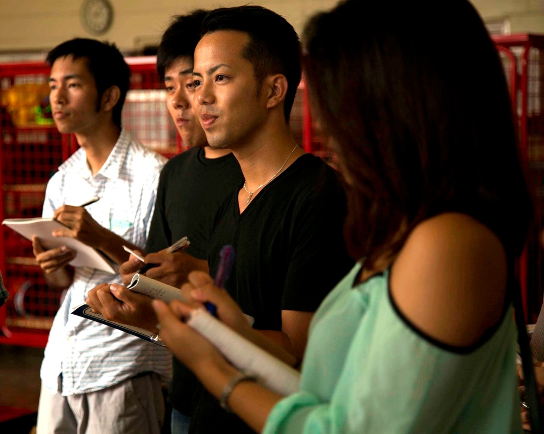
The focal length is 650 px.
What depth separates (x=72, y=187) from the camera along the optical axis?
2598 millimetres

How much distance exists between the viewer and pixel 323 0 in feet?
25.7

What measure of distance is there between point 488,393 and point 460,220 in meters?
0.26

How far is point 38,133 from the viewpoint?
4574mm

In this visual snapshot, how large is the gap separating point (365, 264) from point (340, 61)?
0.29 meters

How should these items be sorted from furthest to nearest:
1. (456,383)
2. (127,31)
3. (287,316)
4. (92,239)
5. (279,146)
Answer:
(127,31), (92,239), (279,146), (287,316), (456,383)

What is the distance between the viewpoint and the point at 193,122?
7.38 feet

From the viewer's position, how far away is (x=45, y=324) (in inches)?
179

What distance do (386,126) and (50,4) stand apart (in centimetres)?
917

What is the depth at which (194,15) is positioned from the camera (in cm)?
235

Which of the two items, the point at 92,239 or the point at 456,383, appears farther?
the point at 92,239

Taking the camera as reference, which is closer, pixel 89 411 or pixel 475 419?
pixel 475 419

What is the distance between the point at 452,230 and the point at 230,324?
37 centimetres

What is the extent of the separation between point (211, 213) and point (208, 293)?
1.08 m

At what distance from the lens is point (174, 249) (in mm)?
1671

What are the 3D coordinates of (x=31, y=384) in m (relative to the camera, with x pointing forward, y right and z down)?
(4.34, -1.60, 1.12)

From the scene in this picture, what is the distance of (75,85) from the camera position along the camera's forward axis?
2.76 m

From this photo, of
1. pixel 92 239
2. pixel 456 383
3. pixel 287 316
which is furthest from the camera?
pixel 92 239

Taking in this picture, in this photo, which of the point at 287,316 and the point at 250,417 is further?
the point at 287,316

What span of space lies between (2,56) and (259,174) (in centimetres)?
907

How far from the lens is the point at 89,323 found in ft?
7.57

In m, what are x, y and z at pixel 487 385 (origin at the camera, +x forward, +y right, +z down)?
(0.91, 0.30, 0.24)

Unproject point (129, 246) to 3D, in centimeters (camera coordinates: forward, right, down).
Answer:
(229, -50, 11)
